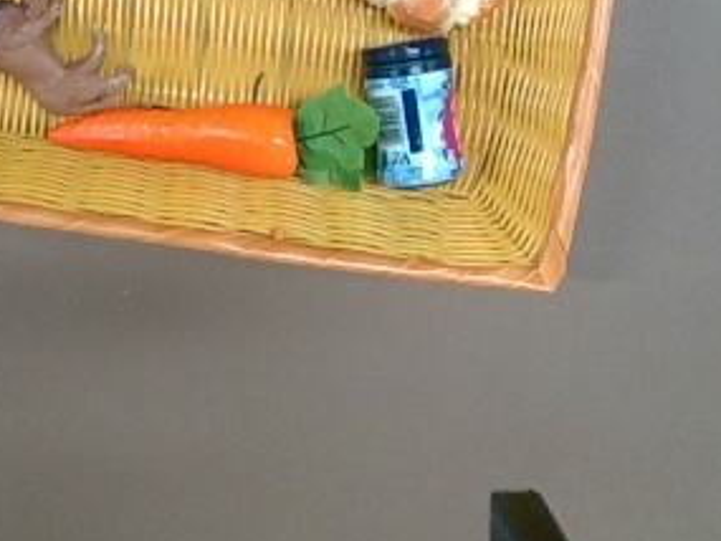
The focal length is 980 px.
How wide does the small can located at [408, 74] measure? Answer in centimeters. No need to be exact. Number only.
4

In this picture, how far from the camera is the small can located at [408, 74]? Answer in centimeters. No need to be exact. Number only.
52

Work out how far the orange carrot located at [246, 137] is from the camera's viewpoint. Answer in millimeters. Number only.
539

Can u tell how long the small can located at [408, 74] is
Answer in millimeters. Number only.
76

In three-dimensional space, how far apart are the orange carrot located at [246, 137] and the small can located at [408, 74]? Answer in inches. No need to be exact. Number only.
4

